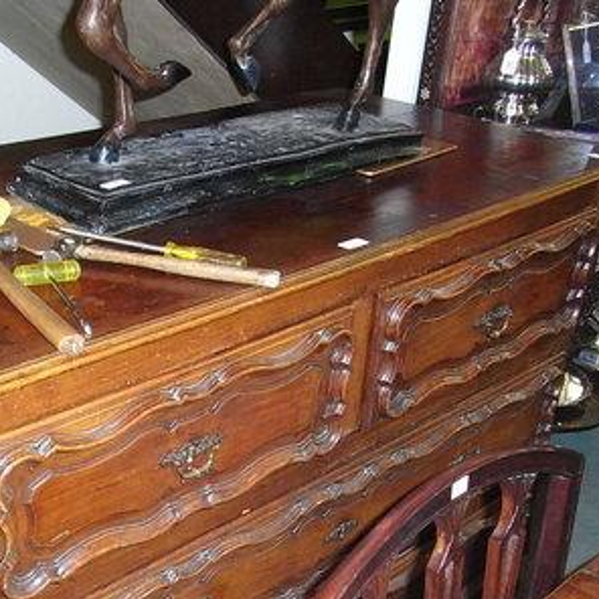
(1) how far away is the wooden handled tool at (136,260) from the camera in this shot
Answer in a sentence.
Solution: The range from the camera to the wooden handled tool at (136,260) is 4.9 ft.
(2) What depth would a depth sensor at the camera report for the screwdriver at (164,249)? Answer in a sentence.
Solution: The screwdriver at (164,249) sits 5.0 ft from the camera.
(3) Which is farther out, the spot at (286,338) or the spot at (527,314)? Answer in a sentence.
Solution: Out of the spot at (286,338) and the spot at (527,314), the one further from the camera is the spot at (527,314).
